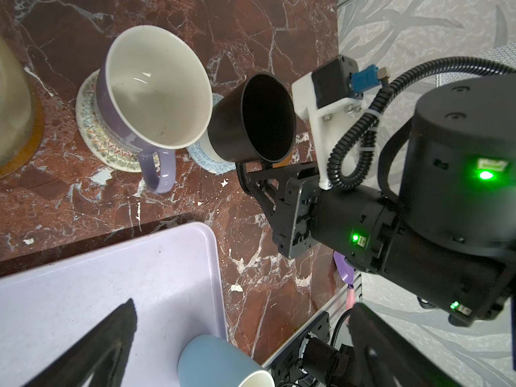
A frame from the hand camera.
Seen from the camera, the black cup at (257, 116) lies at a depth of 294 millimeters.
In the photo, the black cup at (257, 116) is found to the right of the gripper.
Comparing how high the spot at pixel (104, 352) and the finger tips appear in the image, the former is lower.
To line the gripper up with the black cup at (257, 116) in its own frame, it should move 21 millimeters to the right and 38 millimeters up.
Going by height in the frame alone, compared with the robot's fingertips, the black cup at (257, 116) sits higher.
